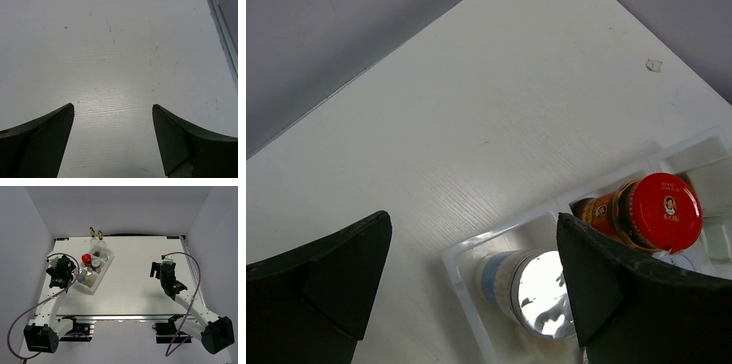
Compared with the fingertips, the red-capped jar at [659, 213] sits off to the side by 5.8 inches right.
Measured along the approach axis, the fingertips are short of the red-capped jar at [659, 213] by 2.1 inches.
